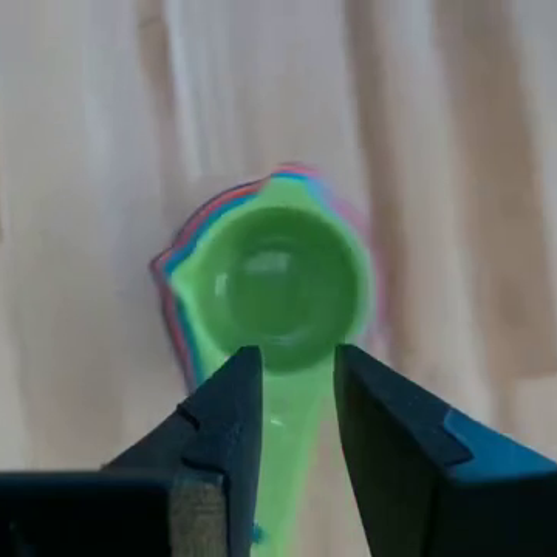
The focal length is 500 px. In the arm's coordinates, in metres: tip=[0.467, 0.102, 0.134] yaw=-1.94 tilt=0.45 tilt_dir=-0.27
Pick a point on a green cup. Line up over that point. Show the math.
Green cup: pixel (271, 283)
Going straight down, the gripper lands at: (293, 348)
Error right in the picture ≈ -0.008 m
Error up in the picture ≈ 0.025 m
Picture right, in the arm's axes = (cos(yaw), sin(yaw)) = (cos(-1.94), sin(-1.94)) = (-0.361, -0.933)
Picture up, in the arm's axes = (-sin(yaw), cos(yaw)) = (0.933, -0.361)
Move = error right × picture right + error up × picture up = -0.008 × (-0.361, -0.933) + 0.025 × (0.933, -0.361) = (0.026, -0.002) m
Target = tip + move = (0.467, 0.102) + (0.026, -0.002) = (0.493, 0.100) m
Distance to move = √(0.026² + (-0.002)²) = 0.026 m
Lined up already (within 0.02 m)? 0.026 ≥ 0.02, so no
